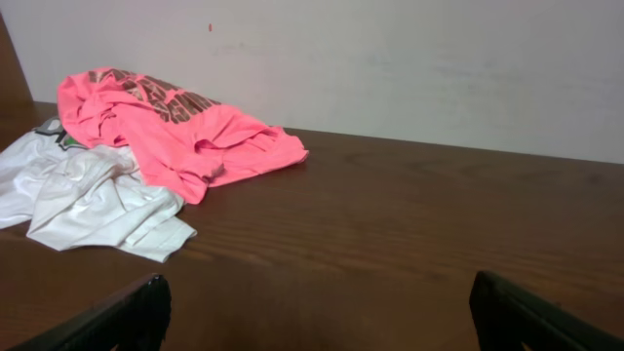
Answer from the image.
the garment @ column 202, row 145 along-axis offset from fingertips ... 37.0 cm
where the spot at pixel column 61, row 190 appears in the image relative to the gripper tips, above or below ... above
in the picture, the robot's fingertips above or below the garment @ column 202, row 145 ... below
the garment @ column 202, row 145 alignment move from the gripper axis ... 16.7 cm to the left / 9.4 cm down
